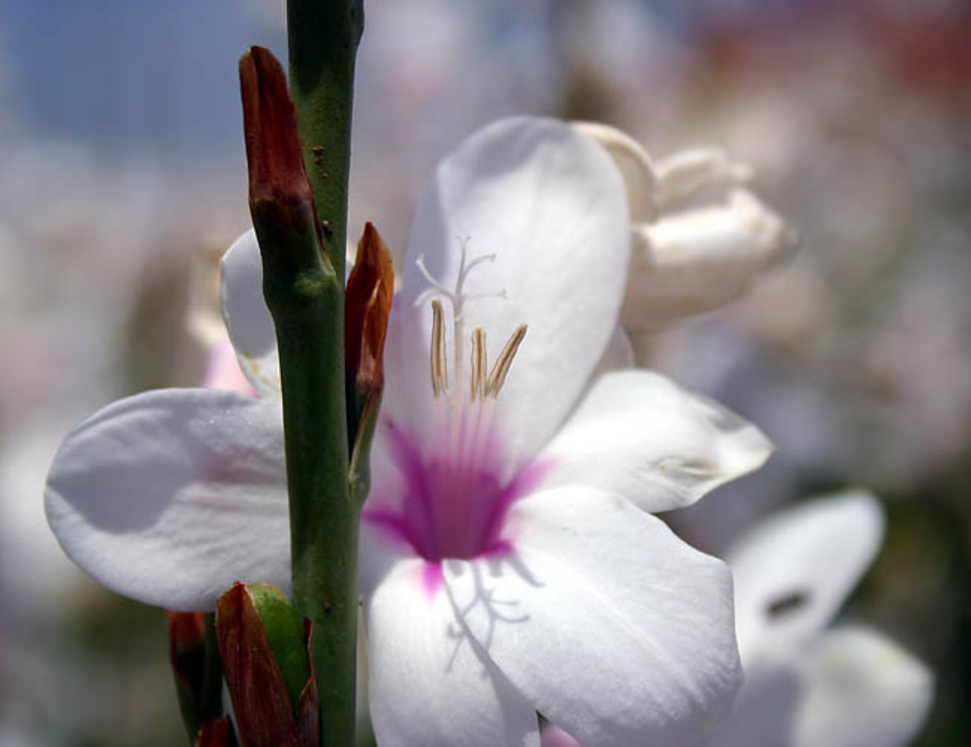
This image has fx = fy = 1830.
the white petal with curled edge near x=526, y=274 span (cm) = 2.6
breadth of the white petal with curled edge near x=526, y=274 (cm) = 1.7
